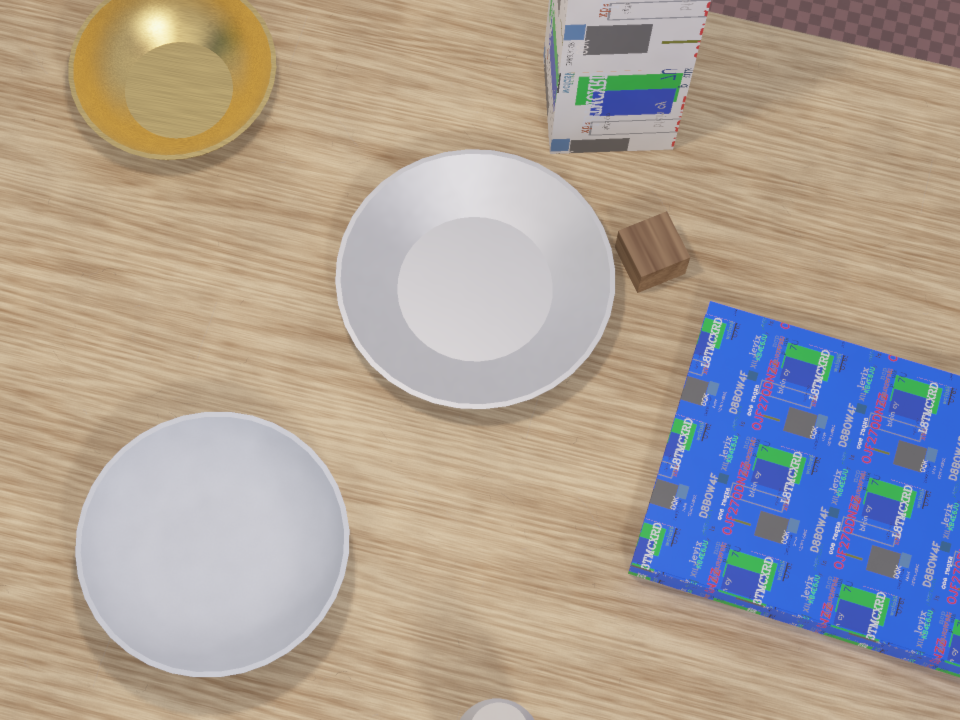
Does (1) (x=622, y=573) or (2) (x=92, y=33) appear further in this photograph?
(2) (x=92, y=33)

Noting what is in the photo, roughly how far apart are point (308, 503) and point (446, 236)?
189 mm

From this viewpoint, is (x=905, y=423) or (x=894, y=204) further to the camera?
(x=894, y=204)

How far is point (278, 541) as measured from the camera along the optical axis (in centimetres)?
112.8

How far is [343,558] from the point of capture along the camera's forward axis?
1093mm

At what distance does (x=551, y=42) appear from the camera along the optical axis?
116.7 cm

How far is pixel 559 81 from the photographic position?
3.696 feet

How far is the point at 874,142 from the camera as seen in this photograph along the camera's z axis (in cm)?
122.5

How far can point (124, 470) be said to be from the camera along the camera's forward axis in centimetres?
111.7

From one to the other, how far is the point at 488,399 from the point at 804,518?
19.4 centimetres

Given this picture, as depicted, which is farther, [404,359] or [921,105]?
[921,105]

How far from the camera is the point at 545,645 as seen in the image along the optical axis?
111.5 centimetres

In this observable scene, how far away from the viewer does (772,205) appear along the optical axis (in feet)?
3.967

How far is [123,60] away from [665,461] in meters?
0.424

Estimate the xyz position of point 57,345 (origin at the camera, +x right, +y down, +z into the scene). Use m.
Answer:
(-0.253, -0.009, 1.170)

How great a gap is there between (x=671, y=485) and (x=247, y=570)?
248mm

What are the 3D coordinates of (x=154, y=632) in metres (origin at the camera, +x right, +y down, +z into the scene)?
(-0.183, 0.153, 1.099)

